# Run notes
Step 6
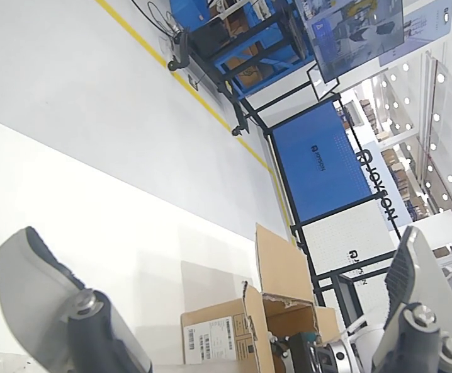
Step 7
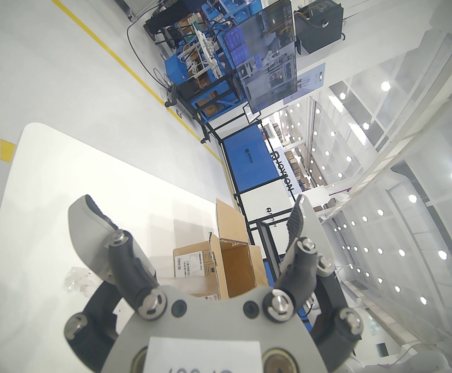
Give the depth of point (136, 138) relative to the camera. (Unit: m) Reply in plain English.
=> Estimated at 1.57 m.
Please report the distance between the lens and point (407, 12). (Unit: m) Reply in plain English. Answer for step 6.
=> Estimated at 3.19 m.
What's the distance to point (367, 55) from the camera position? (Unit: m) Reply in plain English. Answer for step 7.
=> Roughly 2.93 m from the viewpoint.
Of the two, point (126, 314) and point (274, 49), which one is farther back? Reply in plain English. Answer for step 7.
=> Probably point (274, 49).
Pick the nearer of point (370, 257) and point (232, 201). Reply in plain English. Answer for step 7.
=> Point (232, 201), I think.
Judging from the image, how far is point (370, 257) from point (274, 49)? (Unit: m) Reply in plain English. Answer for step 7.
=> roughly 7.37 m
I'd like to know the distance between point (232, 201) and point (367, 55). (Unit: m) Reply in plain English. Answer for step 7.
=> Straight line: 3.87 m.
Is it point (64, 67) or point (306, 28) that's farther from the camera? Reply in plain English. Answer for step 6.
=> Point (306, 28) is further away.
